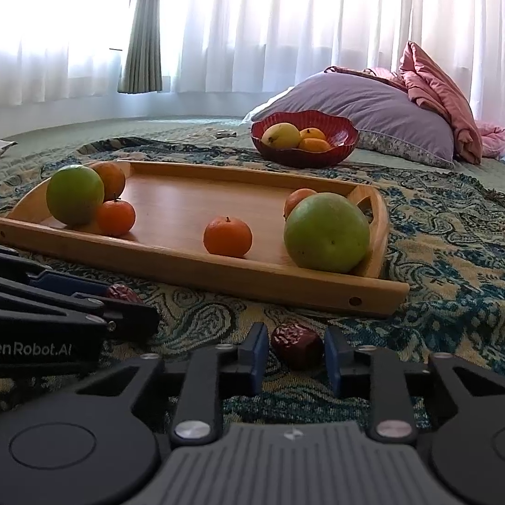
Planning a pinch grasp on the green apple at pixel (326, 231): how wide is it?
(A) 3 cm
(B) 5 cm
(C) 1 cm
(D) 11 cm
Answer: (B)
Need the farther of the red bowl and the orange at pixel (228, 235) from the camera.
(A) the orange
(B) the red bowl
Answer: (B)
What's the 3D distance the orange at pixel (228, 235) to the red bowl at pixel (341, 134)?
(A) 98 cm
(B) 52 cm
Answer: (B)
So how far away from us is the wooden tray in this picture?
(A) 36 cm
(B) 20 cm
Answer: (A)
